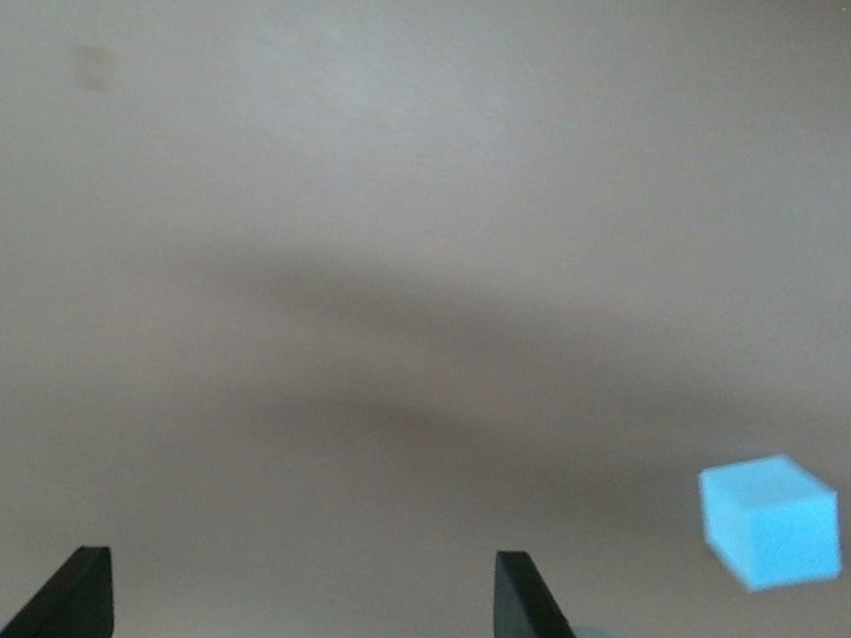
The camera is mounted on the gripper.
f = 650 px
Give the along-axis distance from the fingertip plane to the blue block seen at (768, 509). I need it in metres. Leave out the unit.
0.259

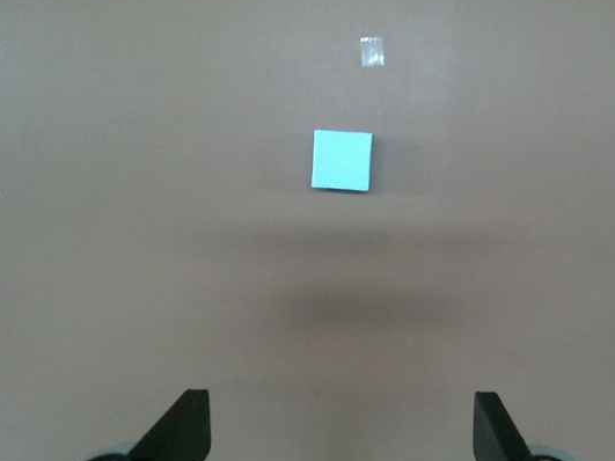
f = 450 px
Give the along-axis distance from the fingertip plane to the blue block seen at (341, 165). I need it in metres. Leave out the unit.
0.324

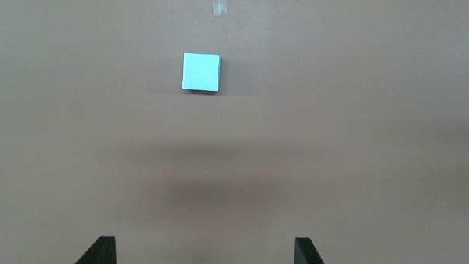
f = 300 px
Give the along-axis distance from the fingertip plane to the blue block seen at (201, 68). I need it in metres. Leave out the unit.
0.365

